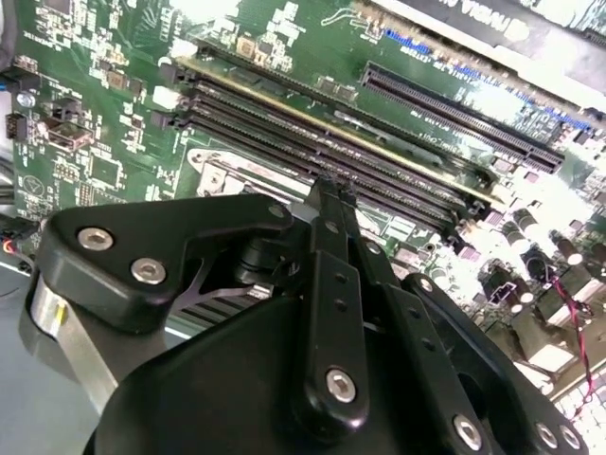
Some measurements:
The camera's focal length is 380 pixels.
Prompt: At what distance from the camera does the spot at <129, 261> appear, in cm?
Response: 7.1

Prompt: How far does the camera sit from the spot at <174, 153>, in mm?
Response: 186

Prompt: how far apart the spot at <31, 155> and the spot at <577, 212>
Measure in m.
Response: 0.276

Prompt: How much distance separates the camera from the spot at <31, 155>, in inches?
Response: 7.8

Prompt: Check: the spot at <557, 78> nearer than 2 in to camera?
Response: No.

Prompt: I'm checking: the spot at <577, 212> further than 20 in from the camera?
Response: No.

